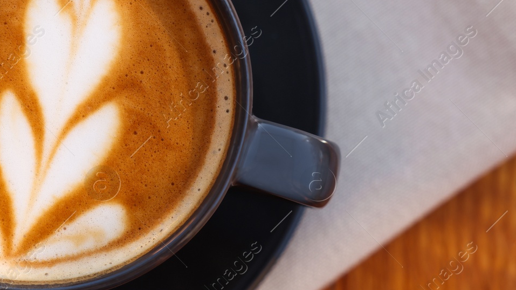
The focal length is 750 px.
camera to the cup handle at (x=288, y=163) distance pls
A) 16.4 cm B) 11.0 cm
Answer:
A
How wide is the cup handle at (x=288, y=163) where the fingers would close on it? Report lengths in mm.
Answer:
15 mm
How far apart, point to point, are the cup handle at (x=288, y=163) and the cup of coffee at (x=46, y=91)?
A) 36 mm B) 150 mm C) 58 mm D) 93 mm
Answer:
C
